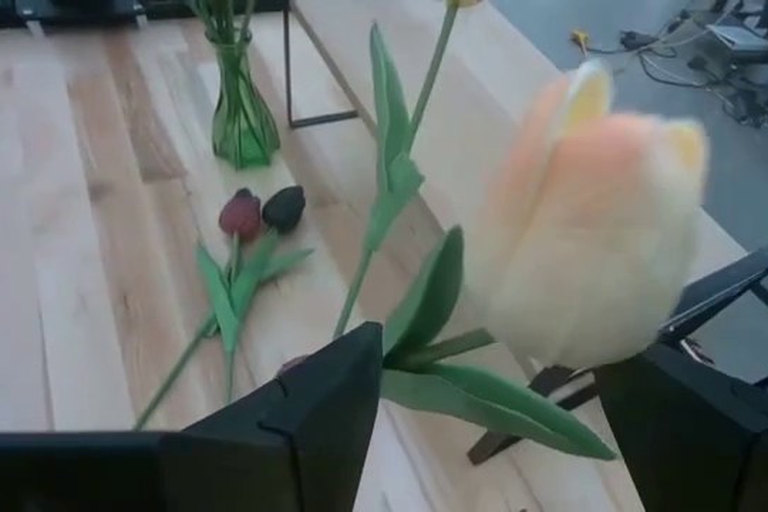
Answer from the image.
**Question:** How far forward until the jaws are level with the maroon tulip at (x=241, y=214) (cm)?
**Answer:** 29.2 centimeters.

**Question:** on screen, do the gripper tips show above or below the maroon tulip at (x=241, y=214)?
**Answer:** The gripper tips appear below the maroon tulip at (x=241, y=214) in the picture.

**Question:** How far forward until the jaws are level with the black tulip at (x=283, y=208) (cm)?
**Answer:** 30.7 centimeters.

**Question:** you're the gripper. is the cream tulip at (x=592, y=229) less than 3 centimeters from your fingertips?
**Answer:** No

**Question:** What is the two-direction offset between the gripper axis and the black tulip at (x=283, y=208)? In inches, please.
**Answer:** It's 6.1 inches left and 1.9 inches down in the gripper's frame.

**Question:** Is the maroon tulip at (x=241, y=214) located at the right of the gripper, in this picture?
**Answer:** No

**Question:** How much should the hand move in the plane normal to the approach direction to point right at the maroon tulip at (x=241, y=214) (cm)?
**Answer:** Move 18.7 centimeters left and 4.9 centimeters down.

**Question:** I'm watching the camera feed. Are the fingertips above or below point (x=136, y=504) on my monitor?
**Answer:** In the picture, the fingertips are above point (x=136, y=504).

